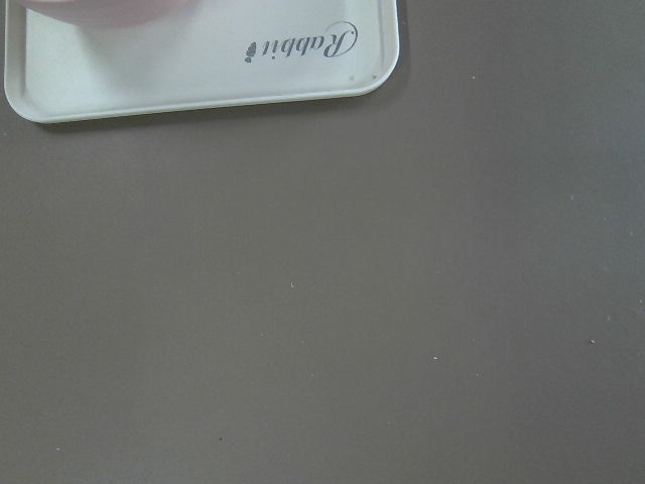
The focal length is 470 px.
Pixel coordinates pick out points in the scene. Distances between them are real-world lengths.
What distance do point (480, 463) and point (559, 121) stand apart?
0.249 meters

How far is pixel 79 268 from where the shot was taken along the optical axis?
1.178ft

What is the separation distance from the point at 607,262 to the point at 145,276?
33.4 centimetres

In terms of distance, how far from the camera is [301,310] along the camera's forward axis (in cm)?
34.2

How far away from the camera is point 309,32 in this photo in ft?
1.168

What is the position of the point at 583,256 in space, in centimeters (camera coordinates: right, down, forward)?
(18.3, 0.8, 33.0)

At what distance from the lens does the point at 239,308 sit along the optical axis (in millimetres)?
346

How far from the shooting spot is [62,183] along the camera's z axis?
0.366 m

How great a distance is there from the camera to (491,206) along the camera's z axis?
0.338m

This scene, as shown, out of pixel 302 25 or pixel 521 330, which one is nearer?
pixel 521 330

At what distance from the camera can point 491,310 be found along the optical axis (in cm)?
33.2

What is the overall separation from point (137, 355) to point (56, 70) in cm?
23.3

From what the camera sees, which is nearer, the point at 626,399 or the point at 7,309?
the point at 626,399

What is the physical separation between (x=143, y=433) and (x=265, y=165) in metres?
0.217

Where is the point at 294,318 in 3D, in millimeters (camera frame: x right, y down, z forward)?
(-21, 54, 342)

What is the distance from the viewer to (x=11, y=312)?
36.0cm

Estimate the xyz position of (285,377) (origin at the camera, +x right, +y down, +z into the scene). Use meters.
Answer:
(-0.027, 0.096, 0.339)

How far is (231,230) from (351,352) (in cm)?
12.6

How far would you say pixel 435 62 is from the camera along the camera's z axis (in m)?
0.351

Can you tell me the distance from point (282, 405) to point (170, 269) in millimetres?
130
